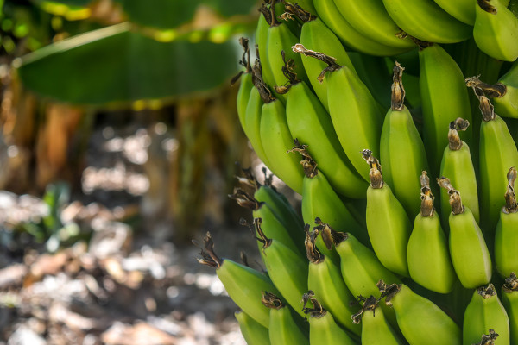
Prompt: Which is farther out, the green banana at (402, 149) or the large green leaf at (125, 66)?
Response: large green leaf

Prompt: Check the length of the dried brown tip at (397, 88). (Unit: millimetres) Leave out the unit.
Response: 40

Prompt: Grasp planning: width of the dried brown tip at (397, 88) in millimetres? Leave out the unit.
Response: 11

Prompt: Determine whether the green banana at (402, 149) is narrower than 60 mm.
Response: yes

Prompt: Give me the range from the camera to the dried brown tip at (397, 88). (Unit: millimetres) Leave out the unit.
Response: 723

